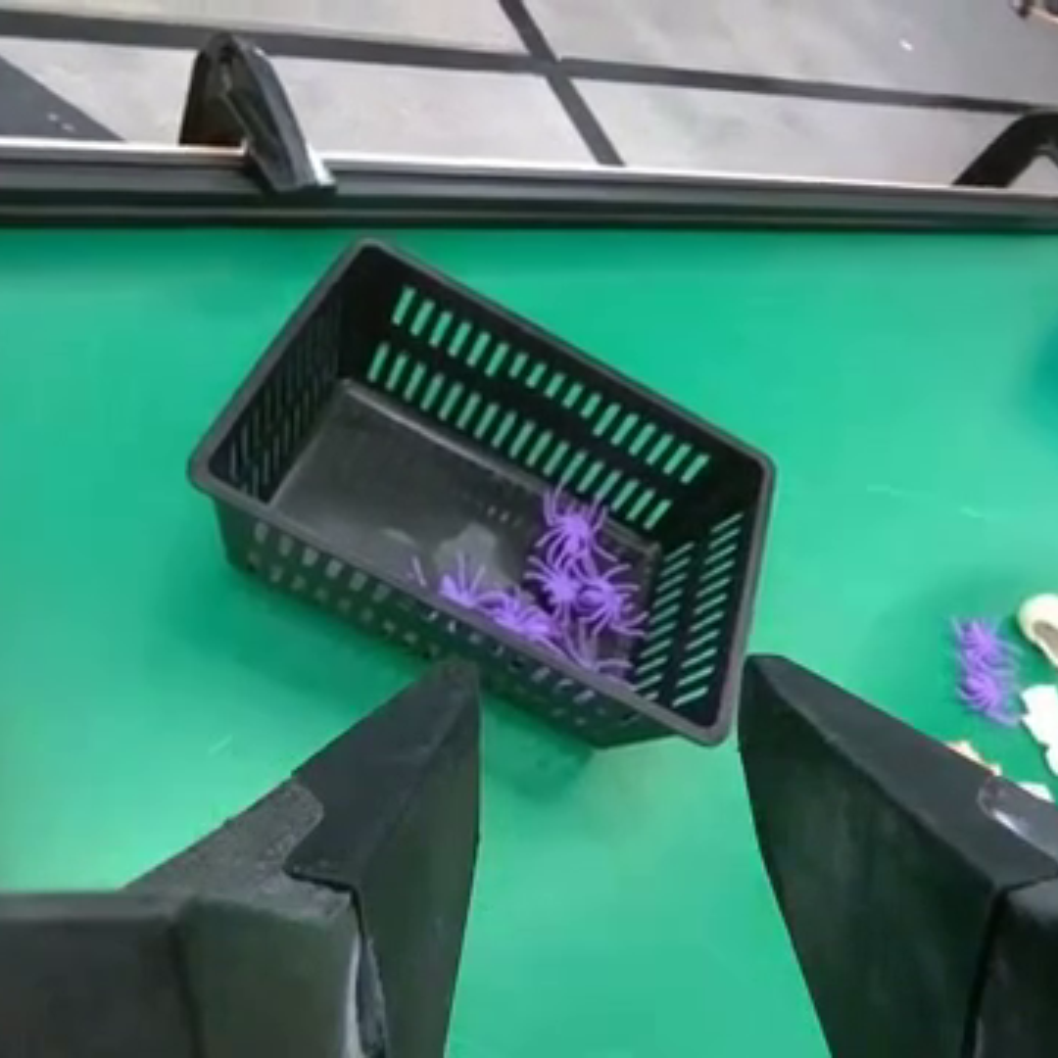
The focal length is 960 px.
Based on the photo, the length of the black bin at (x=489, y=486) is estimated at 15 centimeters.
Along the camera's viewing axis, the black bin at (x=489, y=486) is 33 centimeters out.
